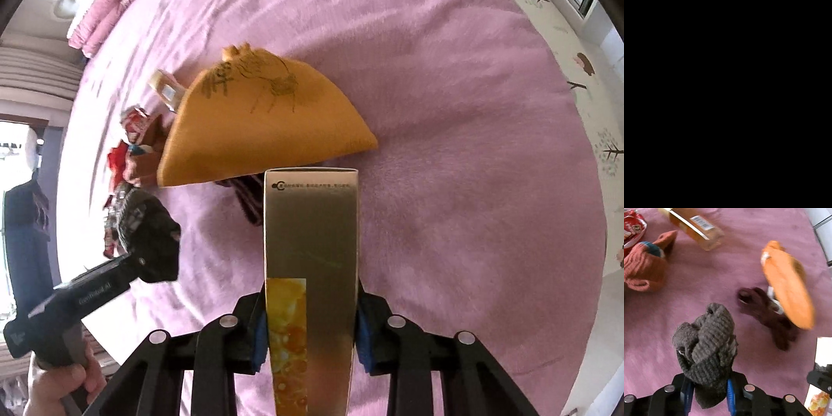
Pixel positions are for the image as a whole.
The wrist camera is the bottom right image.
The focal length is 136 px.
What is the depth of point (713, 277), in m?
0.158
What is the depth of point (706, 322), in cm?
8.7
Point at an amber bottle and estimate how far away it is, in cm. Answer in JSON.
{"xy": [689, 223], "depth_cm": 13.1}
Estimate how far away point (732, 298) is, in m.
0.162
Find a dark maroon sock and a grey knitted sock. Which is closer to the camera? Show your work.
Dark maroon sock: at (770, 317), depth ≈ 14.7 cm
Grey knitted sock: at (706, 341), depth ≈ 8.1 cm
Compare the depths: 8.1 < 14.7
Answer: grey knitted sock
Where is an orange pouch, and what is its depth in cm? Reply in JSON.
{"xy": [786, 282], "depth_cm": 11.6}
